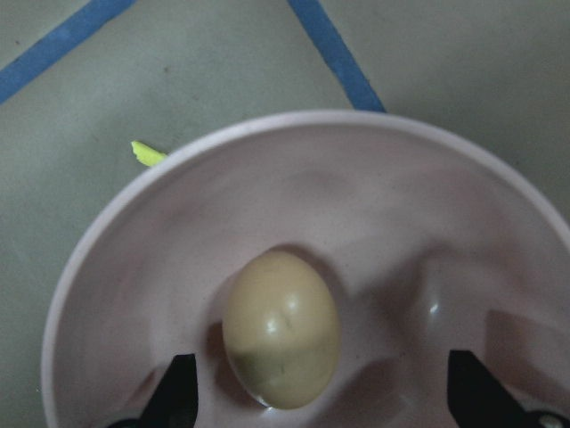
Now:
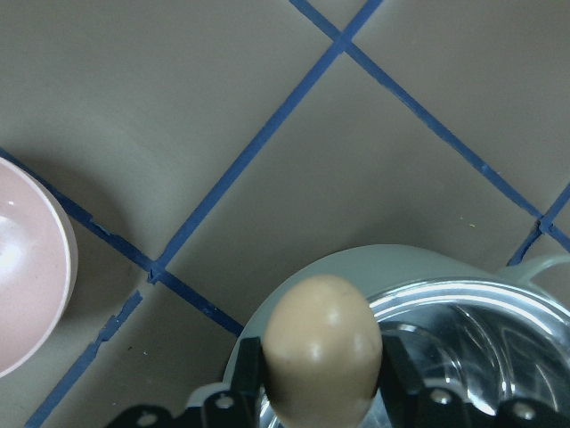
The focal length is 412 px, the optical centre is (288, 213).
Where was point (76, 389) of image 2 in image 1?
out of view
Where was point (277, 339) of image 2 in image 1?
moved
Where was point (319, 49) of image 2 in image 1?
out of view
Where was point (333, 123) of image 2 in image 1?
out of view
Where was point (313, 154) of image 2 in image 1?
out of view
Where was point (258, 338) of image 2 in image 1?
moved
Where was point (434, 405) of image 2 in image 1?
on the gripper
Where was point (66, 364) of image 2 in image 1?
out of view
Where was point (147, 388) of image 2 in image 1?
out of view
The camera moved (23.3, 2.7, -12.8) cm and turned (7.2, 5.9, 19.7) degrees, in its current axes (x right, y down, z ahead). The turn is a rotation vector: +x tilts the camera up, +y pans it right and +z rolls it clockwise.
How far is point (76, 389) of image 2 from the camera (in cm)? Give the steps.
In image 1: out of view, so can't triangulate
Estimated depth ~ 31.6 cm
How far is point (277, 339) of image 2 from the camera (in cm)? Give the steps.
In image 1: it moved, so can't triangulate
Estimated depth ~ 14.7 cm
